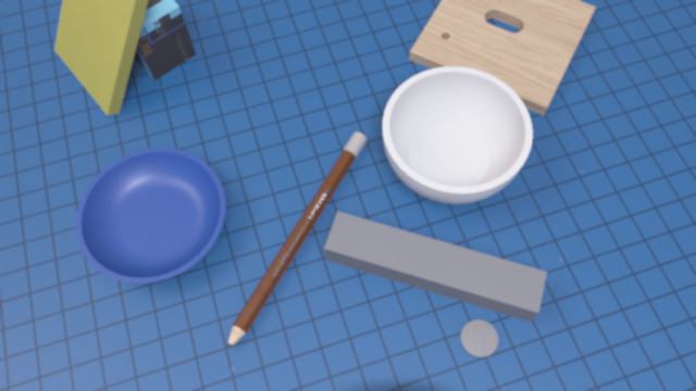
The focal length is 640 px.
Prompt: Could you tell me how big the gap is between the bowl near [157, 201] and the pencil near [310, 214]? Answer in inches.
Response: about 1.3 inches

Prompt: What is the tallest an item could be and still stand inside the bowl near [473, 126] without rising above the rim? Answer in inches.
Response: about 1.4 inches

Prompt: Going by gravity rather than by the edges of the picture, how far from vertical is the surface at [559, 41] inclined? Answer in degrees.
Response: about 90°

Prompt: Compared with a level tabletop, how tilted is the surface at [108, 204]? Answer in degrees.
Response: about 37°

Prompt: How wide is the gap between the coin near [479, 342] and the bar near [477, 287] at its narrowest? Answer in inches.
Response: about 0.3 inches

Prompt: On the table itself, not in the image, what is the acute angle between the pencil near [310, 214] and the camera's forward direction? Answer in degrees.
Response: about 31°

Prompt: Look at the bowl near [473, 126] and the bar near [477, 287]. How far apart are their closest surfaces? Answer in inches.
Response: about 0.8 inches

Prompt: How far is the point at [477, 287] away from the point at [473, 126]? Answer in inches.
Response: about 4.2 inches

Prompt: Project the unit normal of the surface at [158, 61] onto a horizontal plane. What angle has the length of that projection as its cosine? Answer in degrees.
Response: about 0°

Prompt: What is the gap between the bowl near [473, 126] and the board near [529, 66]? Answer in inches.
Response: about 0.9 inches

